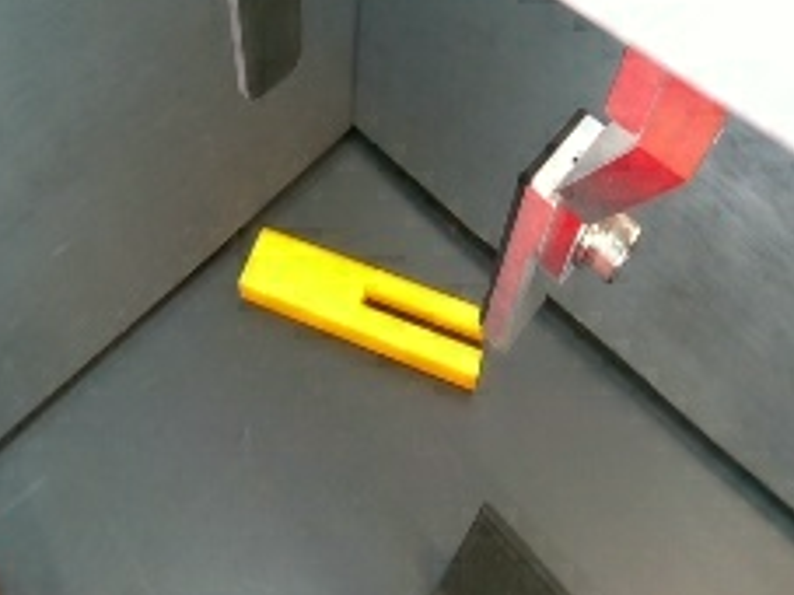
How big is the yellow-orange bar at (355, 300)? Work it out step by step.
Physical size ~ 14.9 cm
Endpoints: (249, 258), (479, 350)
Apparent size = sqrt((479 - 249)**2 + (350 - 258)**2) = 248 px
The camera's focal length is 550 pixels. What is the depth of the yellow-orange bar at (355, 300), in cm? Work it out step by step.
Depth = focal length * physical size / apparent size = 550 * 14.9 / 248 = 33.0 cm
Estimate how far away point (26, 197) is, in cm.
30.3
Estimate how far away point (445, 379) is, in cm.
32.4
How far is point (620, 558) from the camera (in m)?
0.28
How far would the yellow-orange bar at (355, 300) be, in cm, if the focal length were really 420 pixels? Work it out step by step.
Depth = focal length * physical size / apparent size = 420 * 14.9 / 248 = 25.2 cm
